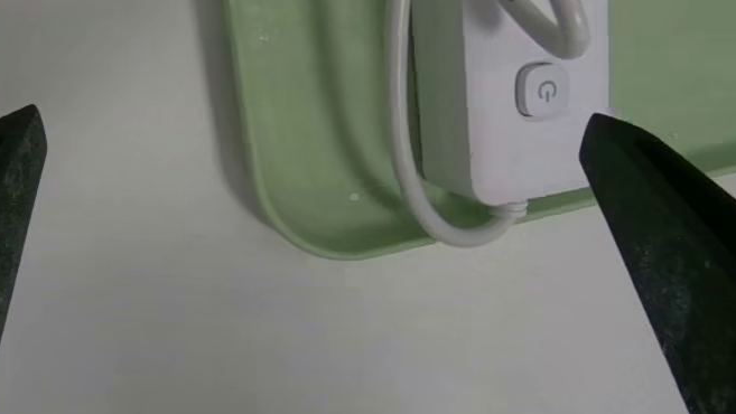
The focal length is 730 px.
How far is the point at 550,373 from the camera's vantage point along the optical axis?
0.294m

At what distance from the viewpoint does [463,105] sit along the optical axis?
215 millimetres

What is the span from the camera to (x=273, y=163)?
0.228m

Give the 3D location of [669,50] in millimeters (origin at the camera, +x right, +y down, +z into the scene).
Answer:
(106, -57, 274)

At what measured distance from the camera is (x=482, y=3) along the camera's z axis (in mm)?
208

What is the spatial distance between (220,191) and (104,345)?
2.42 inches

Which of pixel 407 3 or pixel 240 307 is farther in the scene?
pixel 240 307

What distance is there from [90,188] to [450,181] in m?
0.111

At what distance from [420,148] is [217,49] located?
2.97 inches

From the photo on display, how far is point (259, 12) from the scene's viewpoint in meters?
0.214

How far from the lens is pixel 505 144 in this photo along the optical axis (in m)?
0.221

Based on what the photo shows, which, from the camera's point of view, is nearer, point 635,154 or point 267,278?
point 635,154

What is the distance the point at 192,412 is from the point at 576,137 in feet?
0.499

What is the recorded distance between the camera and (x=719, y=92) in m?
0.287

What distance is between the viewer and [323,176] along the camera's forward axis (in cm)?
23.6

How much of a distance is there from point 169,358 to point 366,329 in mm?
69

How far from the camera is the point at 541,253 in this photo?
27.8cm

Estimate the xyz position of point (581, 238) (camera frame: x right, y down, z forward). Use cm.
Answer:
(7.7, 1.1, 28.3)

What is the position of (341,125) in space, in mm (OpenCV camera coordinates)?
(-9, -26, 233)

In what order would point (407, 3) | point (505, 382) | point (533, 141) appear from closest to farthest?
point (407, 3)
point (533, 141)
point (505, 382)

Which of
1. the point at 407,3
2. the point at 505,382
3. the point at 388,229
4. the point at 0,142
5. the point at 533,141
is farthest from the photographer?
the point at 505,382

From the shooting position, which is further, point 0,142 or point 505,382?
point 505,382

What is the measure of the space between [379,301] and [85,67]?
12.6 centimetres
